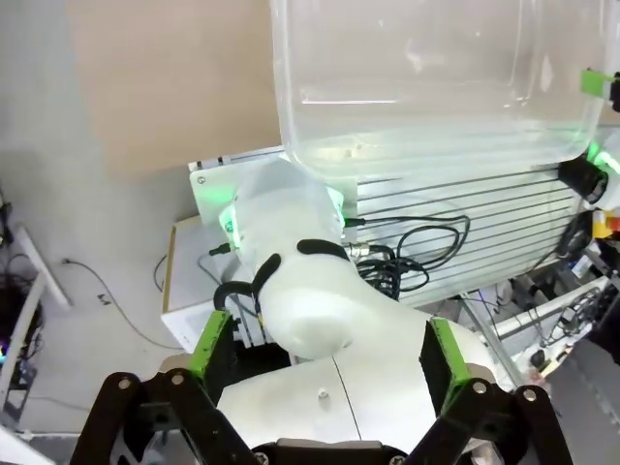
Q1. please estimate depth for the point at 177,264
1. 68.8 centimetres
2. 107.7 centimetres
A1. 2

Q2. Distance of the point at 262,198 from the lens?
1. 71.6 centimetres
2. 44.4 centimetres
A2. 2

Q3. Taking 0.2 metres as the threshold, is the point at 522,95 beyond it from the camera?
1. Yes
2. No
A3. 1

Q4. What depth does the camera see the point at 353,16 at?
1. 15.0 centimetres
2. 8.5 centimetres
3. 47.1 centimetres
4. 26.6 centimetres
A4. 4

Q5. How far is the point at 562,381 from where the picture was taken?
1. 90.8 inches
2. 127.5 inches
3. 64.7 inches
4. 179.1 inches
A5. 1

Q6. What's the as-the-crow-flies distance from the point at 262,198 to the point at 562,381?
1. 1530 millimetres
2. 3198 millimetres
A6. 2

